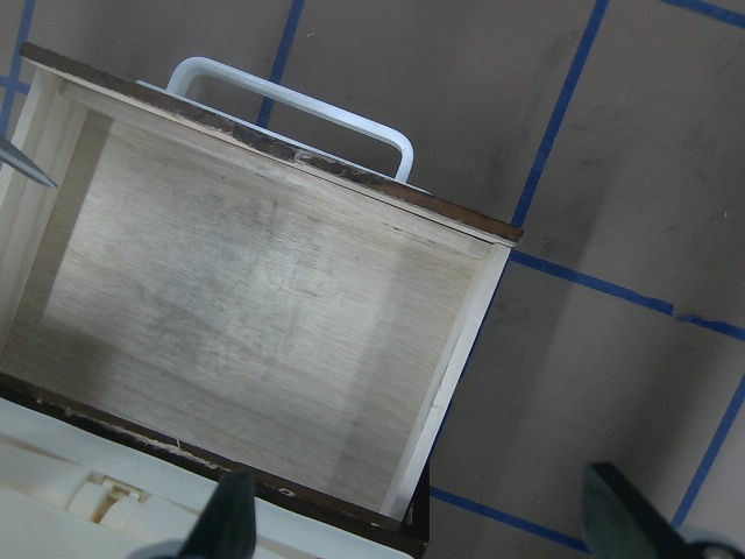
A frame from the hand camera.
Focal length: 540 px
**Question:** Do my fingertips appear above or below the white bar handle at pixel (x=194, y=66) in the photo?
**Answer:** Below

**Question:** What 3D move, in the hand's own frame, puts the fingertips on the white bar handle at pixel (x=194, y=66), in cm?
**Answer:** left: 13.1, up: 17.9 and forward: 20.9

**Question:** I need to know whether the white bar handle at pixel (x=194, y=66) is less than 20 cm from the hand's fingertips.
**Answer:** No

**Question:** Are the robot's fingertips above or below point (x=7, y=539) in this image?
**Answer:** Above

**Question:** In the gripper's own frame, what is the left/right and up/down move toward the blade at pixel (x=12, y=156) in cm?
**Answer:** left: 20.1 and up: 11.1

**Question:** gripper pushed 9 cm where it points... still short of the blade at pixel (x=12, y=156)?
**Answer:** Yes

